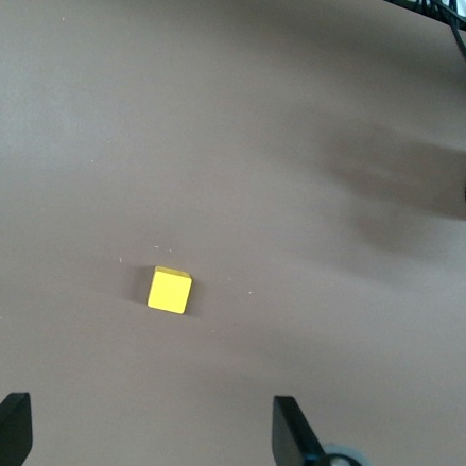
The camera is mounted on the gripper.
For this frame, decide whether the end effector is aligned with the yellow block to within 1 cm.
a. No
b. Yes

a

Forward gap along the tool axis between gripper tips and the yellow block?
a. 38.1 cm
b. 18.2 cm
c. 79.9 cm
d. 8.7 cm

a

